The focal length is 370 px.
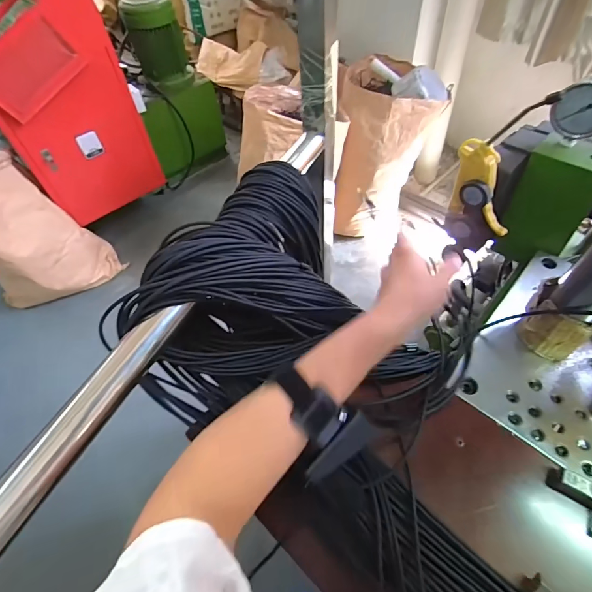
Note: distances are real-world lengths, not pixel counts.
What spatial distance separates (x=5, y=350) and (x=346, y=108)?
185.2 cm

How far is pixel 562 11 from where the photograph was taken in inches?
51.91

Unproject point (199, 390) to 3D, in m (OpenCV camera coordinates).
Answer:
(-0.108, 0.106, 0.427)

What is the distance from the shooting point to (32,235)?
145.7cm

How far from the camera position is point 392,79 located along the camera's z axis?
4.488 ft

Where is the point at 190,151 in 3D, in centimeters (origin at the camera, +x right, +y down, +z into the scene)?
(-60.1, -83.4, 212.3)

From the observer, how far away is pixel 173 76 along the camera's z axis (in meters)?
1.870

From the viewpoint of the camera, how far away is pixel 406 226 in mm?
1775

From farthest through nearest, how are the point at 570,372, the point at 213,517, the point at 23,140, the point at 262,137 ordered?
the point at 23,140
the point at 262,137
the point at 570,372
the point at 213,517

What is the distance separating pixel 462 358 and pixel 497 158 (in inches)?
9.38

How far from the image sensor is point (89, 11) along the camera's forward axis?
1.314m

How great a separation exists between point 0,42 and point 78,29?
0.249m

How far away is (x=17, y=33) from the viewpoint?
1225 millimetres

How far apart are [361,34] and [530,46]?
2.332 feet

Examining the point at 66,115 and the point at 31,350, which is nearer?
the point at 66,115

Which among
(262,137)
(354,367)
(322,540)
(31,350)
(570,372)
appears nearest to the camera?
(354,367)

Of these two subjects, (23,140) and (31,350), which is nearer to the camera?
(23,140)

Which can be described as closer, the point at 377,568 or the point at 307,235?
the point at 377,568

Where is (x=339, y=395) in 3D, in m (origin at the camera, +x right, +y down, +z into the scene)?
(0.036, 0.081, 0.309)

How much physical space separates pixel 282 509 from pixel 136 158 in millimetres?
1775

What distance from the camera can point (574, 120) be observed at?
0.433 m

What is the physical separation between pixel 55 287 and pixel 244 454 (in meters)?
1.587

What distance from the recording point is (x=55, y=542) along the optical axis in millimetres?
405
